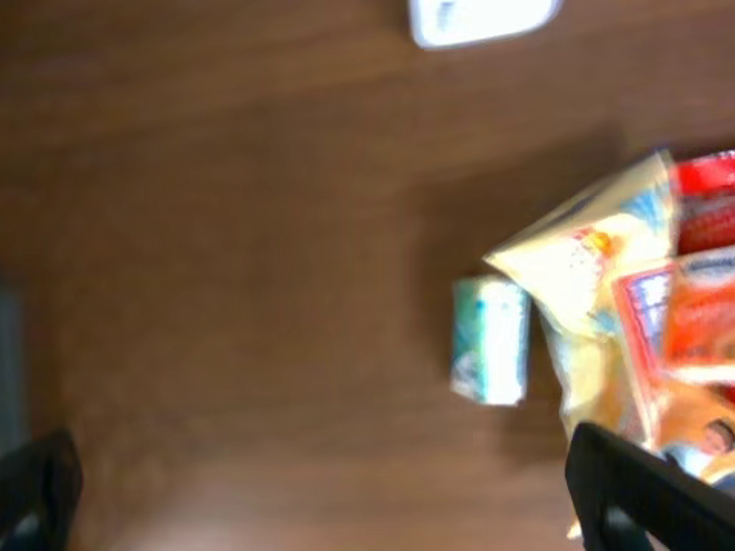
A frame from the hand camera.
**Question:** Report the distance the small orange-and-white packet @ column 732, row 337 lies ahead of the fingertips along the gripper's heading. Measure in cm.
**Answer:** 14.2 cm.

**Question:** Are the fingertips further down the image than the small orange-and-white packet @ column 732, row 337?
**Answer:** Yes.

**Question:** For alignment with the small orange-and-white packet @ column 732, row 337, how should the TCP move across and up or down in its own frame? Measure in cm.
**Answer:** 20.7 cm to the right; 6.6 cm down.

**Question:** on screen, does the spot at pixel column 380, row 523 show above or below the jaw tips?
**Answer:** Below.

